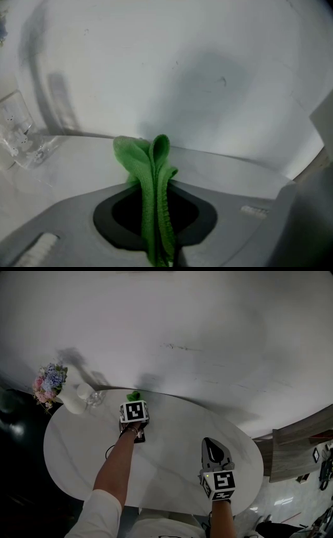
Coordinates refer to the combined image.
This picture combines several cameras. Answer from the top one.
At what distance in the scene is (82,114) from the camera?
0.14 m

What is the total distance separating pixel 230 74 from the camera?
3.84 inches

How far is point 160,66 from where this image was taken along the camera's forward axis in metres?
0.10

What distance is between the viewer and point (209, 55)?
0.285 ft

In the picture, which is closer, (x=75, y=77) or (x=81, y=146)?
(x=75, y=77)

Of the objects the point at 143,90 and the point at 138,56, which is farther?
the point at 143,90

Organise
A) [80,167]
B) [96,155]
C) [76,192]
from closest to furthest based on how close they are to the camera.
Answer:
[76,192]
[80,167]
[96,155]

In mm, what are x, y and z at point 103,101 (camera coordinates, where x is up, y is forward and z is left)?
(50, 122, 94)

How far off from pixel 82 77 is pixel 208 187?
25.6 centimetres

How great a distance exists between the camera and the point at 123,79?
10.5 cm

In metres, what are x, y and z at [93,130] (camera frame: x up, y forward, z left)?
(0.005, 0.157, 0.142)

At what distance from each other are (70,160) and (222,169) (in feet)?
0.82

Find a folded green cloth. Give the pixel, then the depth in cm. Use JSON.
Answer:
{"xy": [154, 193], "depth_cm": 8.8}

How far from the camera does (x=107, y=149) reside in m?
0.14

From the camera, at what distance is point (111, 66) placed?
93 millimetres

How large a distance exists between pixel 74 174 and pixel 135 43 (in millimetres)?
185

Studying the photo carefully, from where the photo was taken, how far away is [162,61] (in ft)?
0.30

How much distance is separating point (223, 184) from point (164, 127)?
0.14 m
